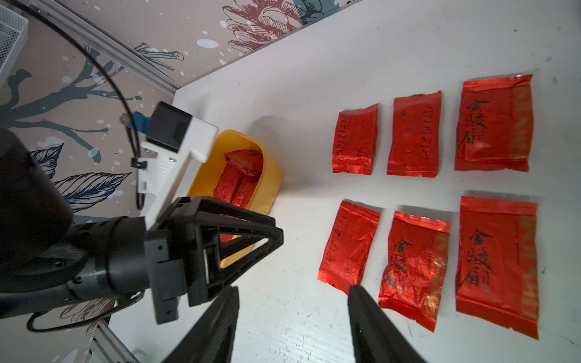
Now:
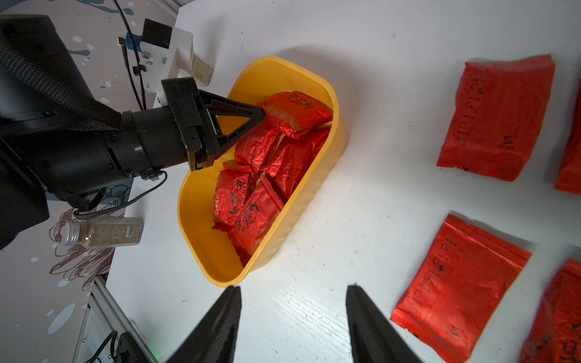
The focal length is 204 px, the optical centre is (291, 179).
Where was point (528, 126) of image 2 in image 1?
[368, 142]
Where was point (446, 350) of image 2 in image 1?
[347, 287]
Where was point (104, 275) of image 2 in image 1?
[107, 318]
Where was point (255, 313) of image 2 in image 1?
hidden
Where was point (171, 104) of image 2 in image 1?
moved
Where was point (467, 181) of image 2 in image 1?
[351, 179]
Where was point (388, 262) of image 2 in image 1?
[315, 241]
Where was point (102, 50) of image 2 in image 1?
[117, 127]
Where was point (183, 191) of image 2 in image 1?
hidden
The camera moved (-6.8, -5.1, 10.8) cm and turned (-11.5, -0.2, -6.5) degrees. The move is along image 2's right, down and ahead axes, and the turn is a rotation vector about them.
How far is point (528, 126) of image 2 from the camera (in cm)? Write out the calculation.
Match in image 1: (368, 142)
Lens distortion: small
Without the rotation = (368, 142) rotated by (11.5, 0.2, 6.5) degrees = (379, 107)
Shift in x = 379 − 528 = -149 px
Pixels from centre = 379 − 291 = 88 px
Depth = (focal length × move right − pixels from centre × move ahead) / shift = (204 × (-6.8) − 88 × 10.8) / (-149) = (-1387.2 − 950.4) / (-149) = -2337.6 / (-149) = 15.7 cm
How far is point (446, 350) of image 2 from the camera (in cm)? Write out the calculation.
Match in image 1: (347, 287)
Lens distortion: small, but non-square pixels can throw off triangulation
Depth ≈ 16.6 cm
